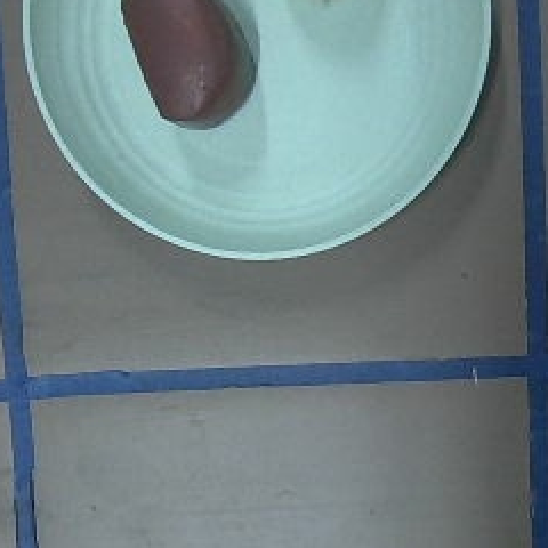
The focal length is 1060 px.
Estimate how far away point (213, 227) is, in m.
0.47
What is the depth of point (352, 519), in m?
0.49
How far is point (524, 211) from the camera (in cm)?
47.7
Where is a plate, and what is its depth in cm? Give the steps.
Position in the image: (366, 90)
Edge pixels: (30, 69), (485, 69)
Size in the image = 485 - 30 = 455 px
Actual size ≈ 19.5 cm
Distance = focal length × actual size / size in the image = 1060 × 19.5 / 455 = 45.4 cm
